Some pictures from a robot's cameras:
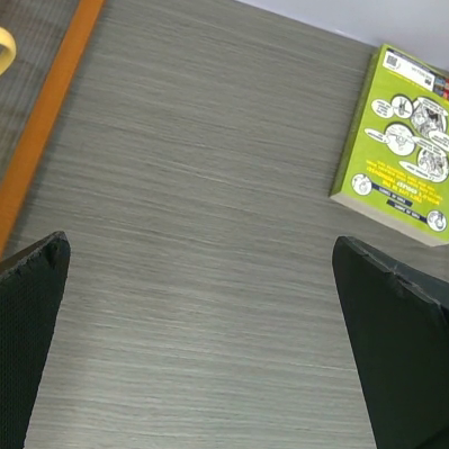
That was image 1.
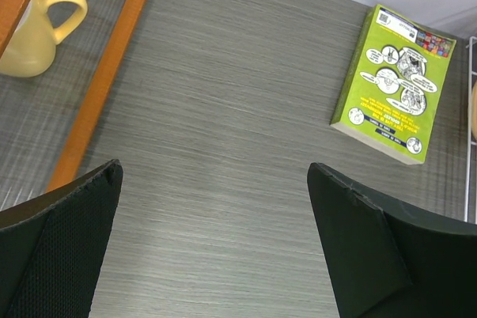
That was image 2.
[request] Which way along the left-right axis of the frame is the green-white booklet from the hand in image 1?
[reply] Right
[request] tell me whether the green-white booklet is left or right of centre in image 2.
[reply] Right
